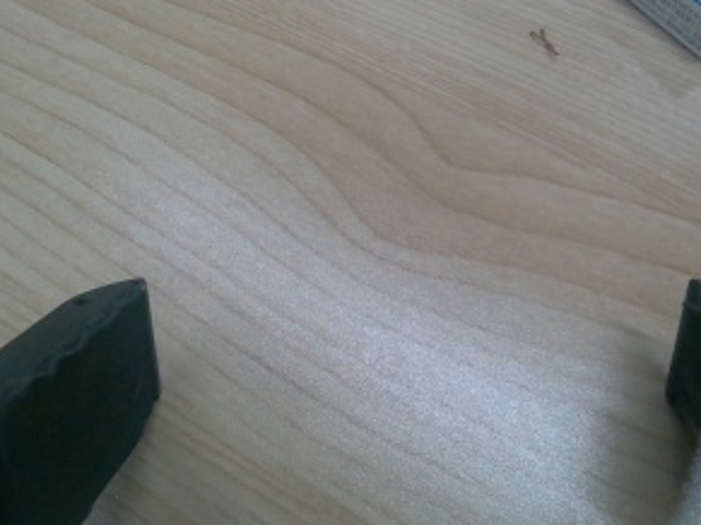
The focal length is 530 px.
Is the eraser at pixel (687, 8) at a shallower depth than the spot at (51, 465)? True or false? False.
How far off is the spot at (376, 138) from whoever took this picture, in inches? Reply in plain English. The spot at (376, 138) lies at roughly 4.9 inches from the camera.
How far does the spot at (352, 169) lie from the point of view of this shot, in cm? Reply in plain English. From where the picture was taken, the spot at (352, 169) is about 12.0 centimeters away.
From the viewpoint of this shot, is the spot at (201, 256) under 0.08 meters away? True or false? False.
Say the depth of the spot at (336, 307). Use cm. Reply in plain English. In this image, the depth of the spot at (336, 307) is roughly 10.5 centimeters.
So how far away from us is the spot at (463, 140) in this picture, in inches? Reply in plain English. The camera sees the spot at (463, 140) at a depth of 4.8 inches.
